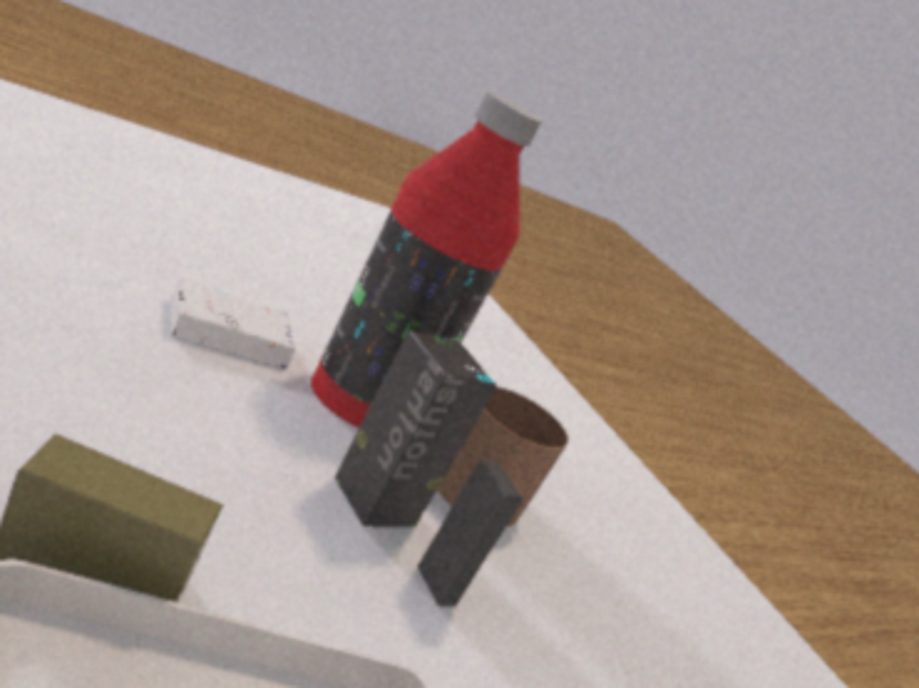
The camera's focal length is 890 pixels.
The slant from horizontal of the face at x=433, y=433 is 90°.
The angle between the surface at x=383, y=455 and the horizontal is 90°.
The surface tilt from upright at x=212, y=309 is 89°.
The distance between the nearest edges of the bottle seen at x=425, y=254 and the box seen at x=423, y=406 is 4 cm.
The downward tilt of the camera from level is 20°.
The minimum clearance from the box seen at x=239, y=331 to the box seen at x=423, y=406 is 9 cm.
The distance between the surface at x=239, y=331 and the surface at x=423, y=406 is 14 cm.
